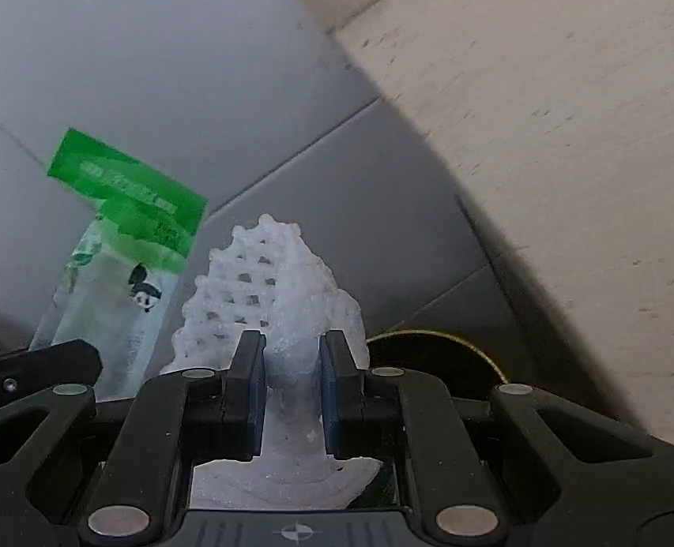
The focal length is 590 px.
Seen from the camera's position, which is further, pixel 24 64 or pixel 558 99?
pixel 24 64

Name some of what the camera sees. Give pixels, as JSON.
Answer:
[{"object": "white foam net", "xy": [271, 301]}]

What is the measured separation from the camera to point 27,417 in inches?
3.12

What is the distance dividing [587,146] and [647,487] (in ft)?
0.58

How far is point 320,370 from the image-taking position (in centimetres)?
12.7

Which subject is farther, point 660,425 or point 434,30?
point 434,30

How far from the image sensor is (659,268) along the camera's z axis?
0.566 feet

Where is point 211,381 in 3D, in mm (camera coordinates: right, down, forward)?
(-22, 19, 102)

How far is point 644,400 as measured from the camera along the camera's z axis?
0.15 meters

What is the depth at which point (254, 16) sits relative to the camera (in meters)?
0.34

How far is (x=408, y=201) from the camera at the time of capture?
0.48 metres

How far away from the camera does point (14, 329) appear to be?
17.52 inches

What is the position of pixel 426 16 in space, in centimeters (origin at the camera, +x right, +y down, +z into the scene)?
(5.2, -14.3, 30.6)

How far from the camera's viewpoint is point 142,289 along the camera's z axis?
0.23m

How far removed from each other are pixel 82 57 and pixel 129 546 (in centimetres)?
33.7

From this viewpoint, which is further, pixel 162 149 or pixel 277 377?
pixel 162 149

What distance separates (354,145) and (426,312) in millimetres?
228

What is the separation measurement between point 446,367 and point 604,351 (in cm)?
37.5
